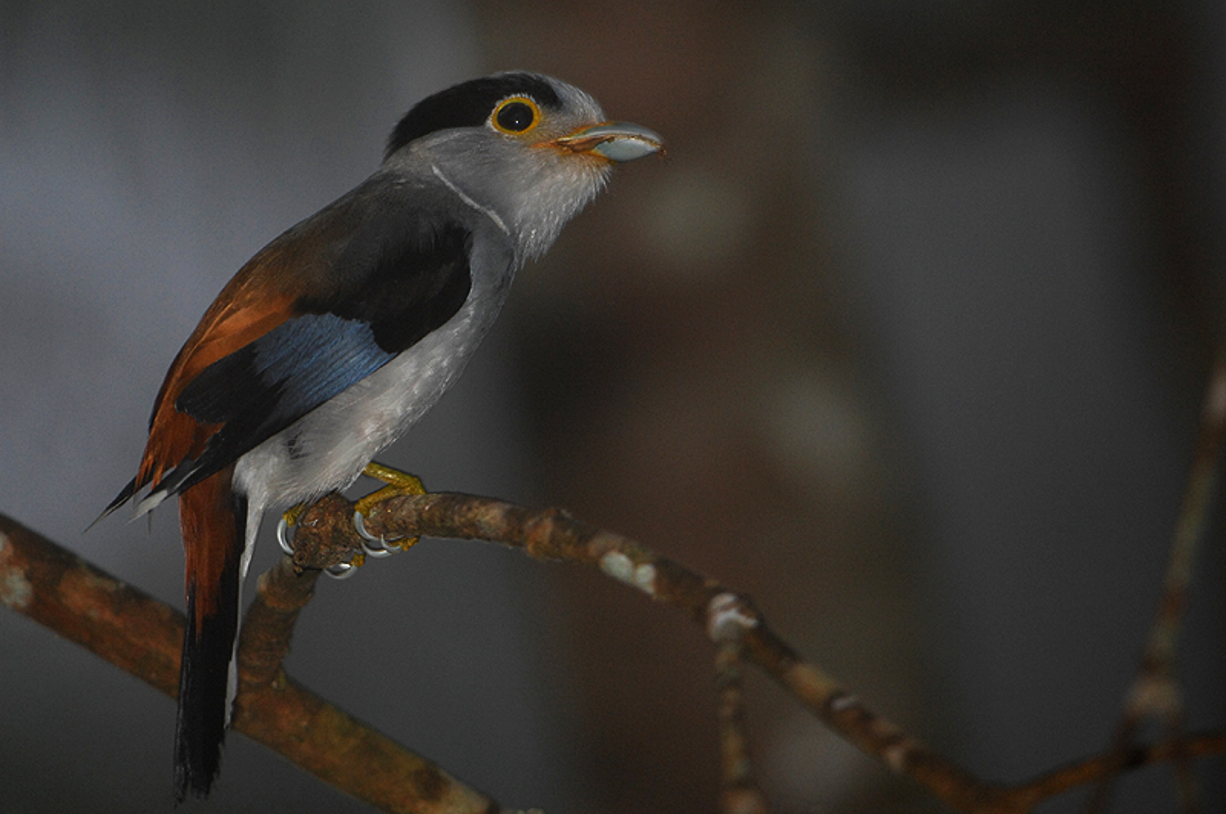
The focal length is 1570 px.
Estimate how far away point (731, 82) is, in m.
0.391
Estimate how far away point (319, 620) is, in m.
0.396
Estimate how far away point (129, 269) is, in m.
0.356
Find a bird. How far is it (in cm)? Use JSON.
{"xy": [351, 341], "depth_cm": 30.1}
